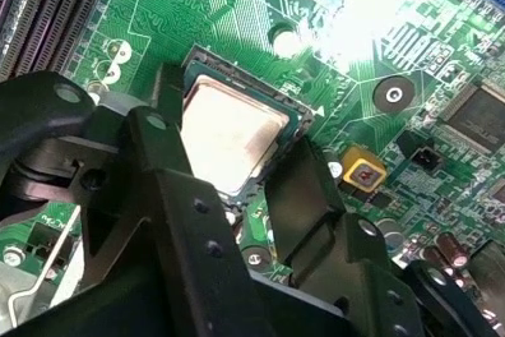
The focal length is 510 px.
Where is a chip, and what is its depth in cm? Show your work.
Location: (485, 116)
Edges: (465, 140), (504, 91)
Size in the image = sqrt((504 - 465)^2 + (140 - 91)^2) = 63 px
Real size ≈ 1.8 cm
Depth = focal length * real size / size in the image = 510 * 1.8 / 63 = 14.6 cm
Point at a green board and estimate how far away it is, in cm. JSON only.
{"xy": [376, 12], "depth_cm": 13.7}
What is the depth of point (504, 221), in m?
0.172
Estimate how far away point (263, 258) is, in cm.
18.4
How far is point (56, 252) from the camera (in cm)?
17.3
